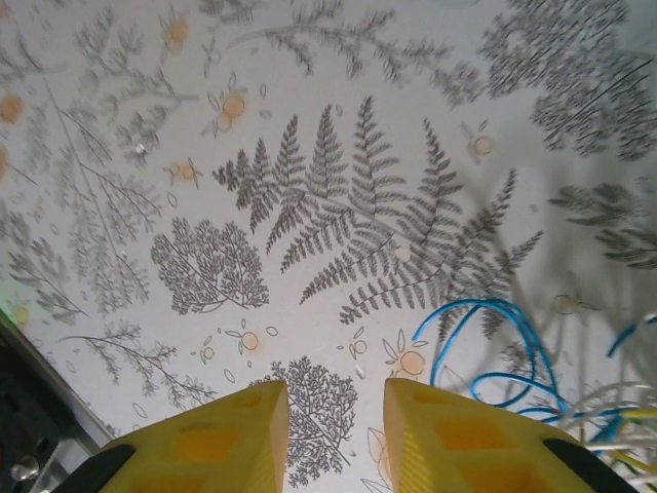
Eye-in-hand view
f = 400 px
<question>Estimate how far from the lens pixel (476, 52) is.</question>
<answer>around 0.172 meters</answer>
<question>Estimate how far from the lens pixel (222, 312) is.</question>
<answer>around 0.208 meters</answer>
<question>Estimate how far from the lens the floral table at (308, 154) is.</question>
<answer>around 0.195 meters</answer>
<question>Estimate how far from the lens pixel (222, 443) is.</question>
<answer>around 0.072 meters</answer>
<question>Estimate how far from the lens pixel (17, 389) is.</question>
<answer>around 0.247 meters</answer>
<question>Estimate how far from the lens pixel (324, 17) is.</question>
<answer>around 0.193 meters</answer>
